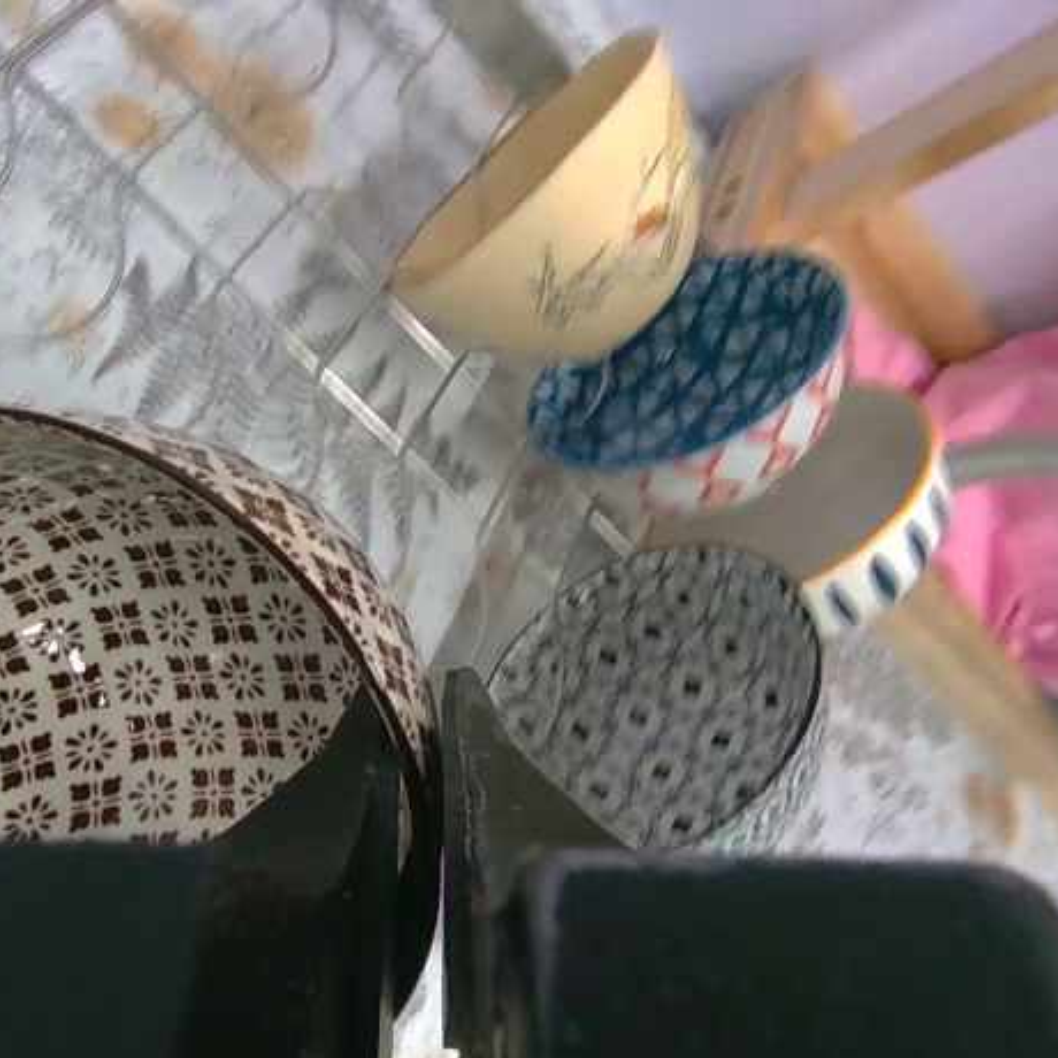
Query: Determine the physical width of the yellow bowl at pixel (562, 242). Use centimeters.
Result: 8.7
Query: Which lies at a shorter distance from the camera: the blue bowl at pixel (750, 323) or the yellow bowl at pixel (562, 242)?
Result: yellow bowl
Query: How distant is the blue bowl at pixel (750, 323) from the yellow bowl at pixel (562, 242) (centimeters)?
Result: 13.1
